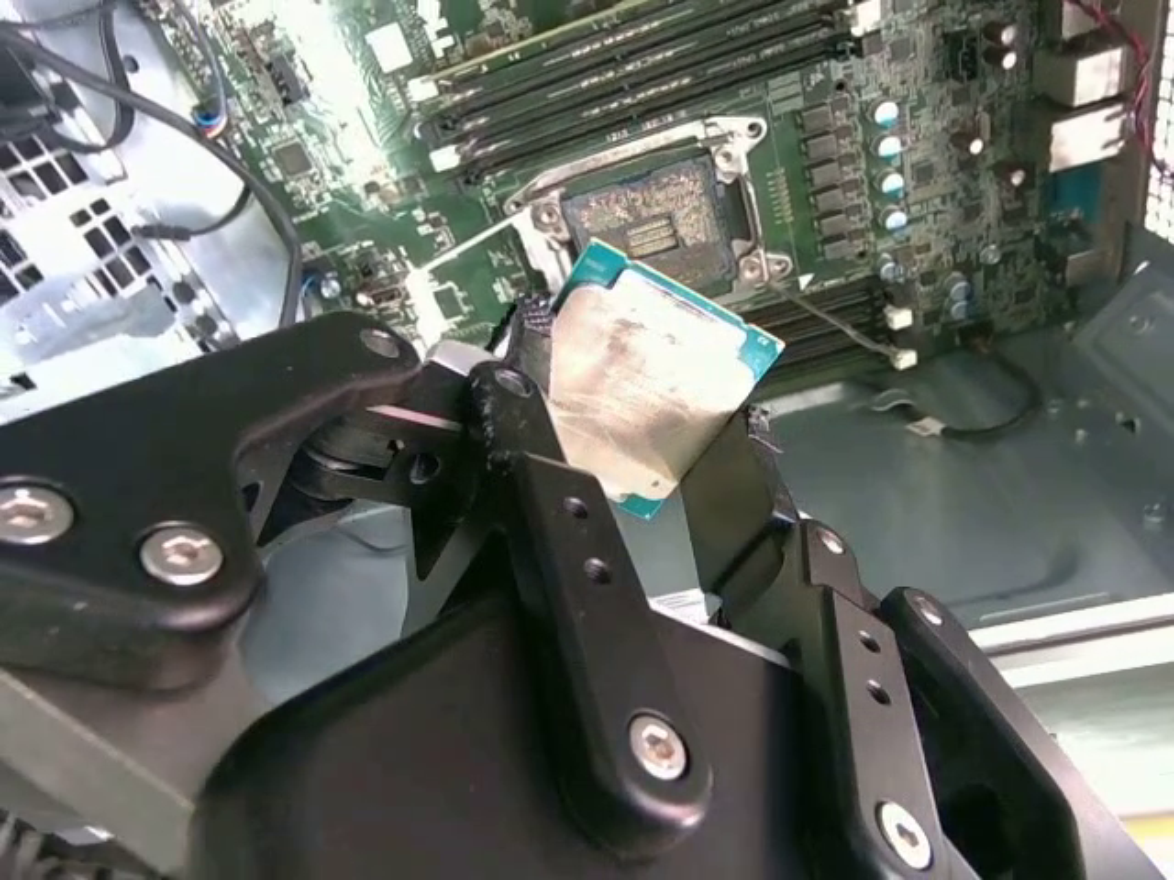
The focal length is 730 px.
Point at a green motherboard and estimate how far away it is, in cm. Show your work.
Position in the image: (773, 151)
Opposite edges: (270, 182), (1050, 182)
Size in the image = 1050 - 270 = 780 px
Physical size ≈ 29.9 cm
Distance = focal length × physical size / size in the image = 730 × 29.9 / 780 = 28.0 cm
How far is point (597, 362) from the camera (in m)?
0.143
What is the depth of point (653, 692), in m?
0.067
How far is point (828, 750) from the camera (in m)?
0.075
